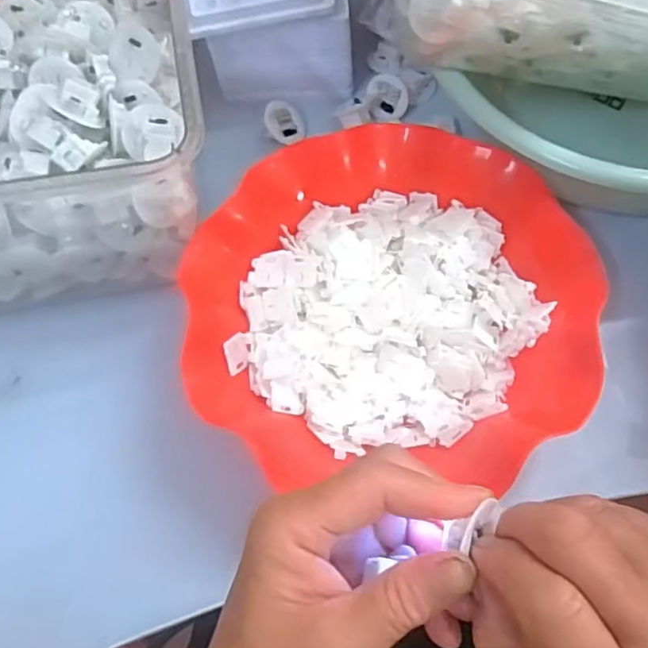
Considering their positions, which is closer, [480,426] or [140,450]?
[480,426]

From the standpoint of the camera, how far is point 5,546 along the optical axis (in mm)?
377

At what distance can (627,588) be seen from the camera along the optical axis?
0.177 meters

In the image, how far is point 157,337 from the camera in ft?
1.318

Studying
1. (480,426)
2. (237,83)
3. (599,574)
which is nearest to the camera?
(599,574)

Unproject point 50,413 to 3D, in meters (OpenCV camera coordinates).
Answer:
(-0.163, 0.054, 0.399)

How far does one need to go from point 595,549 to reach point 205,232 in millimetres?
264

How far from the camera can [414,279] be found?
0.378m

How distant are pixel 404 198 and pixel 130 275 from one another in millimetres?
176

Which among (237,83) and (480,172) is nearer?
(480,172)

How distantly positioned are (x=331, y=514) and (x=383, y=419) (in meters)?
0.146

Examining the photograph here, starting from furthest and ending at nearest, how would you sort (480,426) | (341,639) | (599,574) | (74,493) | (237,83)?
(237,83) → (74,493) → (480,426) → (341,639) → (599,574)

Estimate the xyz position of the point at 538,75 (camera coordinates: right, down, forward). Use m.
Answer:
(0.128, -0.148, 0.360)

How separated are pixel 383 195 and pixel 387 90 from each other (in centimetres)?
11.3

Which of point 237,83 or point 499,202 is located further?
point 237,83

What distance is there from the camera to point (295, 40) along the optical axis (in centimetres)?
43.3

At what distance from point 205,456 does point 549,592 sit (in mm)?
246

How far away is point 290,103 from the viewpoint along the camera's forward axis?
462 mm

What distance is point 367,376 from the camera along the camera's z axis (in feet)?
1.218

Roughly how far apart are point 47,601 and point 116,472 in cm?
7.3

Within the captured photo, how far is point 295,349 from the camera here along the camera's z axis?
1.177ft

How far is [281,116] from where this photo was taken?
0.461m

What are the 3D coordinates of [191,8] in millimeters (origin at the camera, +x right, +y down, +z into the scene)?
(-81, -197, 402)
